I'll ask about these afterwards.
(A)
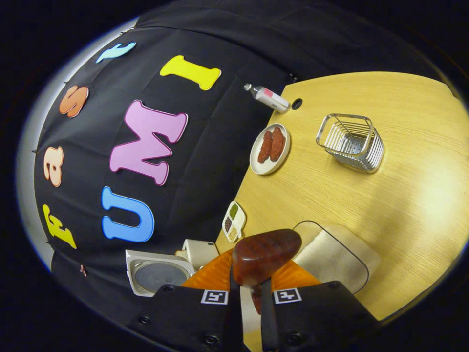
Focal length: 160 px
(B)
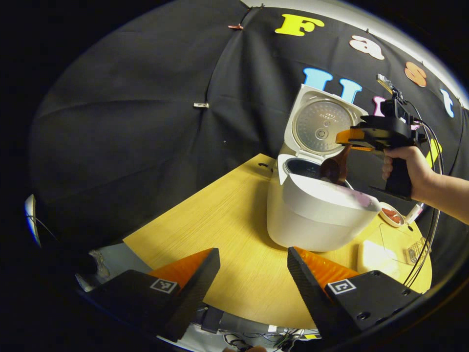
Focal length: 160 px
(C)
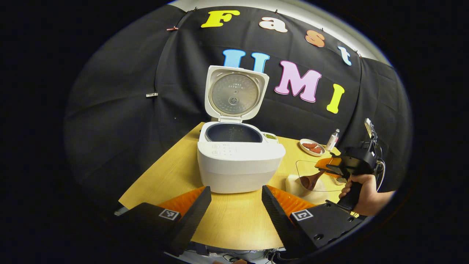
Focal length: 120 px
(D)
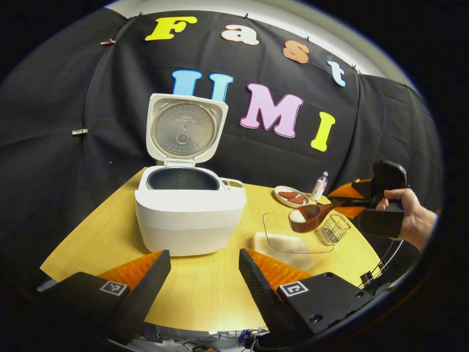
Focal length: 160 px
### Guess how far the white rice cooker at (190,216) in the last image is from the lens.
The distance between the camera and the white rice cooker at (190,216) in the last image comes out to 25.1 cm.

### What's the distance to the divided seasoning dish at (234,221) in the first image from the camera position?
The camera sees the divided seasoning dish at (234,221) in the first image at a depth of 63.3 cm.

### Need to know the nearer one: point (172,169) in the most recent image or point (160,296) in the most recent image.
Measured from the camera, the closer of point (172,169) in the most recent image and point (160,296) in the most recent image is point (160,296) in the most recent image.

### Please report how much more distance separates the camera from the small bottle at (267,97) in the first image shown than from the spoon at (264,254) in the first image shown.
With the spoon at (264,254) in the first image shown set to zero depth, the small bottle at (267,97) in the first image shown sits at 41.8 cm.

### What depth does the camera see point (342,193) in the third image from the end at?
The image puts point (342,193) in the third image from the end at a depth of 22.9 cm.

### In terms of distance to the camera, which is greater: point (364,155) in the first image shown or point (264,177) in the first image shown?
Given point (364,155) in the first image shown and point (264,177) in the first image shown, the farther one from the lens is point (264,177) in the first image shown.

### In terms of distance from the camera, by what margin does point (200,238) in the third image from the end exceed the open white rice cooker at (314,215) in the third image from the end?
The extra depth of point (200,238) in the third image from the end over the open white rice cooker at (314,215) in the third image from the end is 6.8 cm.

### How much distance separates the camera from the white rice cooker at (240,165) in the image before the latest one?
The distance from the camera to the white rice cooker at (240,165) in the image before the latest one is 24.2 cm.

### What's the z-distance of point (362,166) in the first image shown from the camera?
The estimated depth of point (362,166) in the first image shown from the camera is 21.3 cm.

